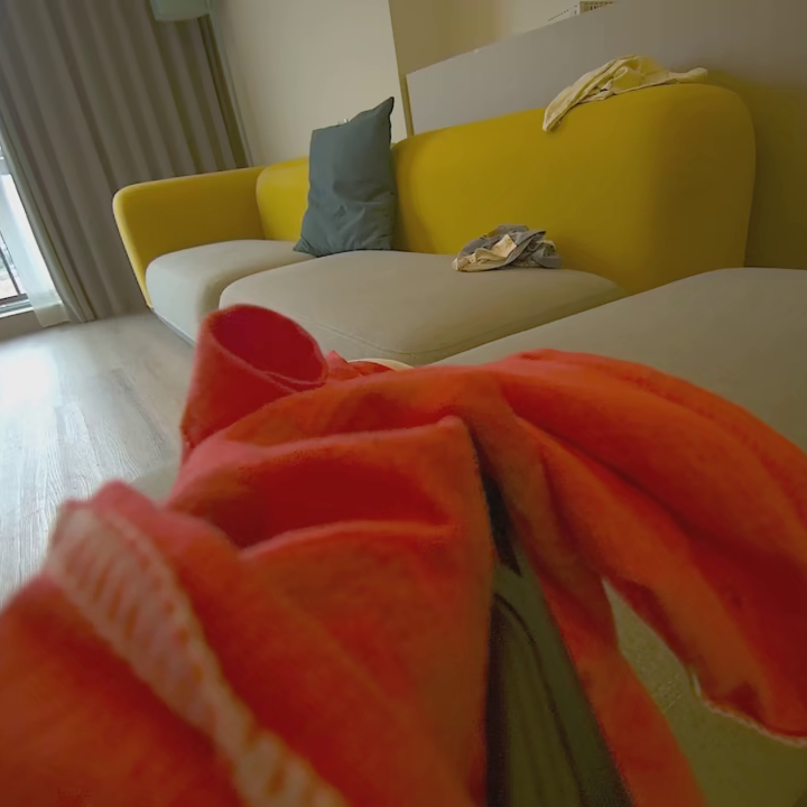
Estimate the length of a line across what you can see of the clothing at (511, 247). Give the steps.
Actual size: about 19.5 cm
Edge pixels: (461, 249), (554, 246)
Size in the image = sqrt((554 - 461)^2 + (249 - 246)^2) = 93 px
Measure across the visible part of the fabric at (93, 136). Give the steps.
Actual size: about 120.7 cm
Edge pixels: (10, 168), (224, 87)
Size in the image = sqrt((224 - 10)^2 + (168 - 87)^2) = 229 px
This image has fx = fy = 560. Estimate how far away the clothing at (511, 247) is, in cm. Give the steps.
Distance = focal length * actual size / size in the image = 560 * 19.5 / 93 = 117.4 cm
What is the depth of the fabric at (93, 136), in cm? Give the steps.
Distance = focal length * actual size / size in the image = 560 * 120.7 / 229 = 295.2 cm
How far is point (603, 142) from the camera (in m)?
1.070
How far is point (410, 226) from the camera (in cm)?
165.8
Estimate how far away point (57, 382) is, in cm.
211.4
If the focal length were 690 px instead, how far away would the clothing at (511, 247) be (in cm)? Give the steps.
Distance = focal length * actual size / size in the image = 690 * 19.5 / 93 = 144.7 cm
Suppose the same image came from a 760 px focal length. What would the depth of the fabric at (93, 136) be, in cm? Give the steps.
Distance = focal length * actual size / size in the image = 760 * 120.7 / 229 = 400.6 cm
